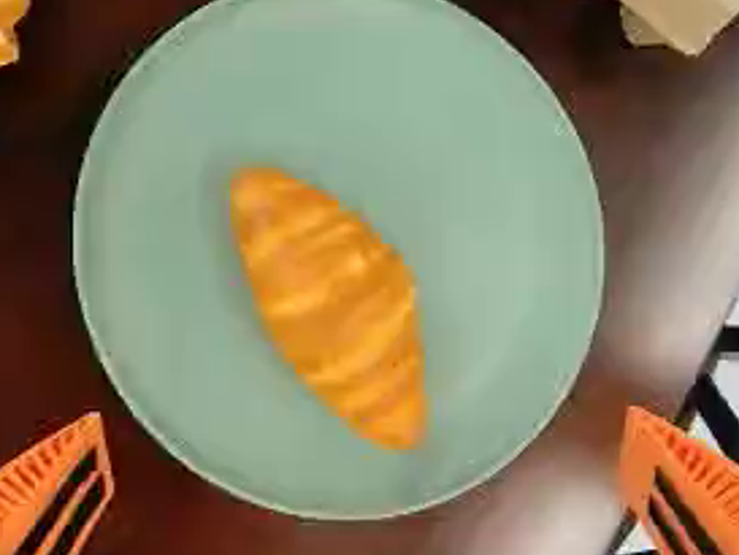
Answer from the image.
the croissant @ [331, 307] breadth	2.6 inches
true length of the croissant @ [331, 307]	4.7 inches
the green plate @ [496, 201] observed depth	13.1 inches
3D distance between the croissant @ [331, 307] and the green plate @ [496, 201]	4.5 inches
